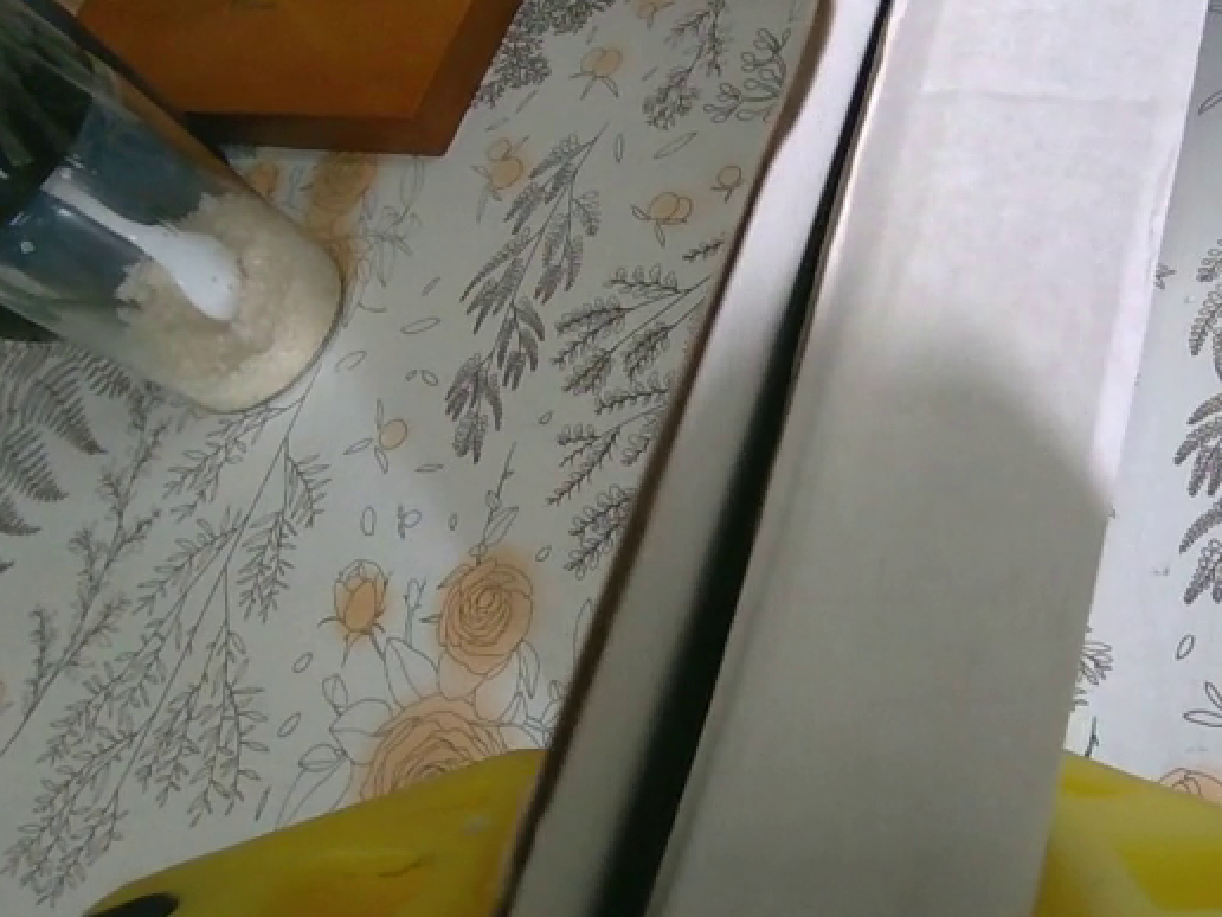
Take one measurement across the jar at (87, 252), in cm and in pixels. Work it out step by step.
Physical size ~ 6.1 cm
Edges: (36, 320), (183, 128)
Apparent size = sqrt((183 - 36)**2 + (320 - 128)**2) = 242 px
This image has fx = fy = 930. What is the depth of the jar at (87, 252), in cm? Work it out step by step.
Depth = focal length * physical size / apparent size = 930 * 6.1 / 242 = 23.4 cm
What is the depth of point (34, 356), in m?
0.33
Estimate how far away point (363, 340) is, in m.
0.28
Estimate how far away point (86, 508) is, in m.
0.29
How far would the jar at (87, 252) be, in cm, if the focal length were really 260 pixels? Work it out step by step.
Depth = focal length * physical size / apparent size = 260 * 6.1 / 242 = 6.6 cm
